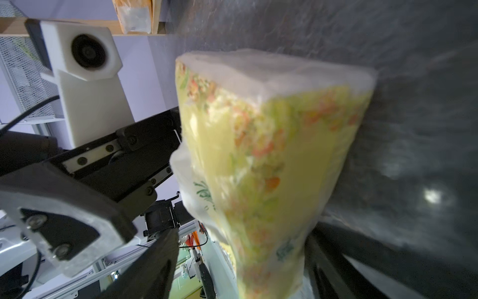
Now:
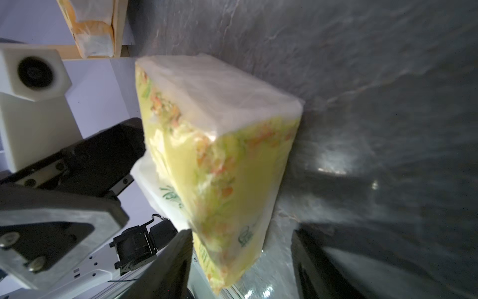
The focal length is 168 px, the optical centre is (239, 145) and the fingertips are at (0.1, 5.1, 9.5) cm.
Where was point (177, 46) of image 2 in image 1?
[214, 12]
